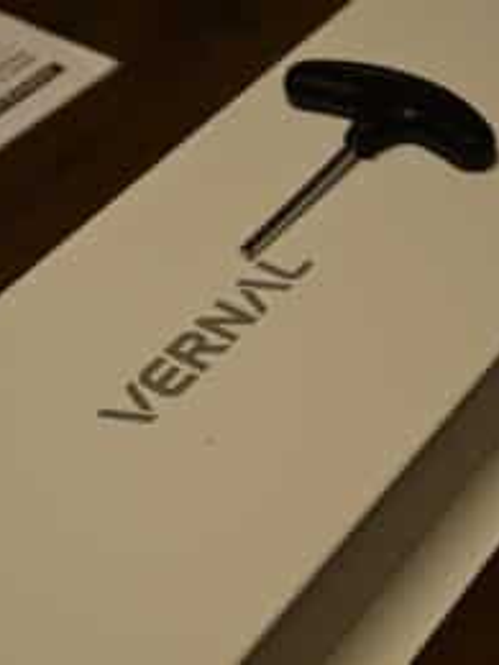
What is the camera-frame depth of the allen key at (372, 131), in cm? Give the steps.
Opposite edges: (239, 248), (498, 150)
Actual size across the view ≈ 8.5 cm
Size in the image = √((498 − 239)² + (248 − 150)²) = 277 px
Focal length ≈ 1550 px
Distance = focal length × actual size ÷ size in the image = 1550 × 8.5 ÷ 277 = 47.6 cm
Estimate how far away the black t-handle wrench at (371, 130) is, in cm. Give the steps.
Opposite edges: (239, 248), (497, 151)
Actual size across the view ≈ 8.5 cm
Size in the image = √((497 − 239)² + (248 − 151)²) = 276 px
Distance = focal length × actual size ÷ size in the image = 1550 × 8.5 ÷ 276 = 47.7 cm
